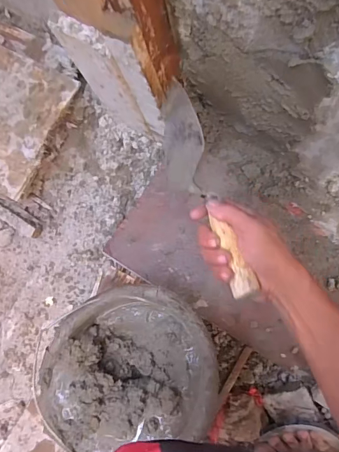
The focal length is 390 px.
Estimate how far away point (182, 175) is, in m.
0.440
